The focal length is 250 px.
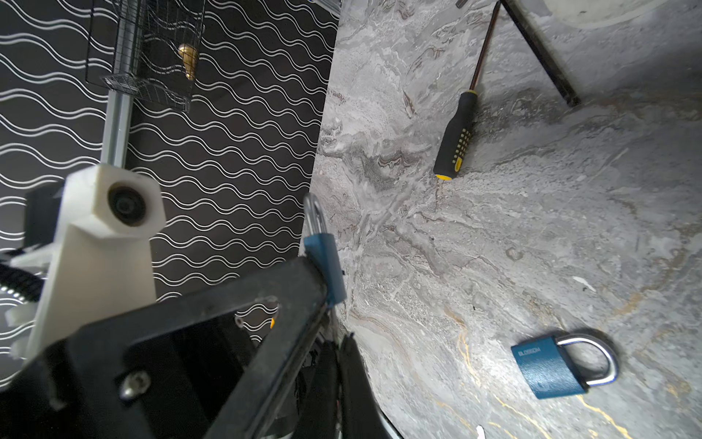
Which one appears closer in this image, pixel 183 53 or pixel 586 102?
pixel 586 102

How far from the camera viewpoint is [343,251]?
46.8cm

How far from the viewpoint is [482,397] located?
24.2cm

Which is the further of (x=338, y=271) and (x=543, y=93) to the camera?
(x=543, y=93)

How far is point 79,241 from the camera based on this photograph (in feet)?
0.35

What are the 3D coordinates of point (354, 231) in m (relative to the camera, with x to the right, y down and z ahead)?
(0.029, 0.031, 0.445)

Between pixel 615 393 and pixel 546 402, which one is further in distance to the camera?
pixel 546 402

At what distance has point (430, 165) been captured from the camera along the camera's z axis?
0.32 metres

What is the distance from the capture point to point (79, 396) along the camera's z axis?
0.236 ft

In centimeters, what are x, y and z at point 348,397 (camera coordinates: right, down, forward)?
(0.3, 4.6, 6.6)

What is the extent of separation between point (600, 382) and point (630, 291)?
0.06 metres

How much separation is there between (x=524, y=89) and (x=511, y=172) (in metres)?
0.08

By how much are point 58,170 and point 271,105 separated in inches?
16.27

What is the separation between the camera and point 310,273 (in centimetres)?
8.2

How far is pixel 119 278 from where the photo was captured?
11.8 cm

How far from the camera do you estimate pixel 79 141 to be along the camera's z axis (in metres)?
0.44

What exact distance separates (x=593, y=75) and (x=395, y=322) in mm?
314

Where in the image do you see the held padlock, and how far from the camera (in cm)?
[325,266], 8.7 cm
